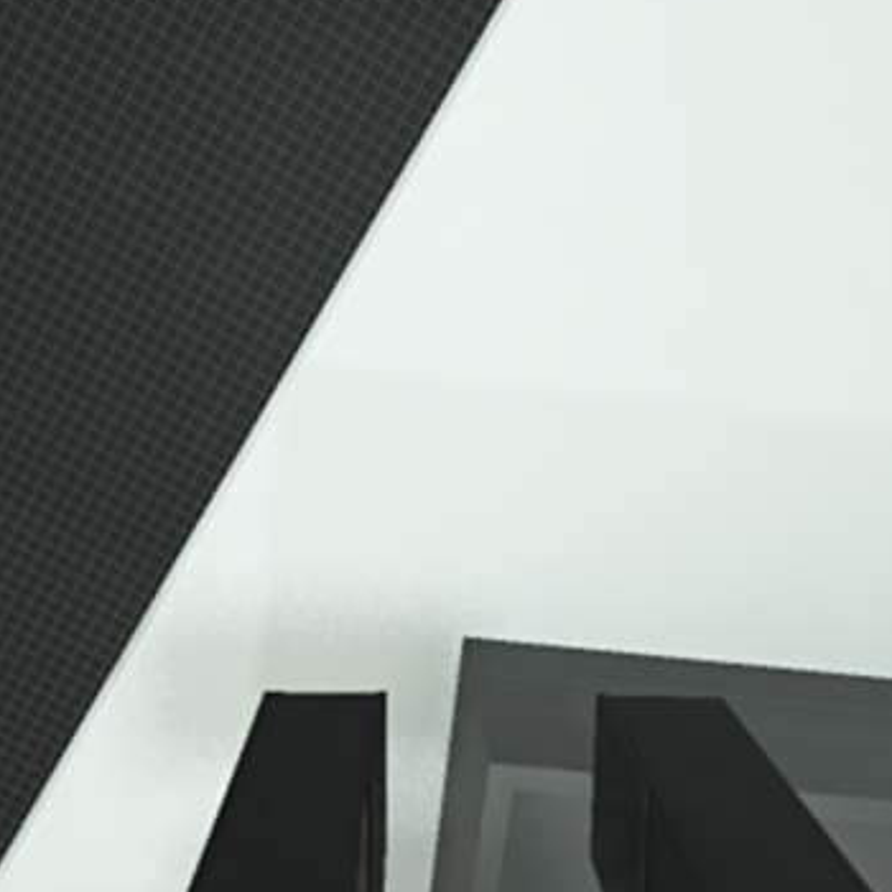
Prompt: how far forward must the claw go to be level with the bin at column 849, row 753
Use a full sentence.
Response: Looking down the gripper's axis, the fingertips are behind the bin by 2.7 inches.

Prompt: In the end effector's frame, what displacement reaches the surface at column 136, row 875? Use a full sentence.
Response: To land the fingertips on the surface at column 136, row 875, translate the gripper 3.1 inches left, 3.2 inches down and 4.2 inches forward.

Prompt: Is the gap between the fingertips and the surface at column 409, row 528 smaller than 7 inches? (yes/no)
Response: yes

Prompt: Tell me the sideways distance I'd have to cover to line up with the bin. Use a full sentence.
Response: The arm's lateral step to align the jaws with the bin is 3.0 inches right.

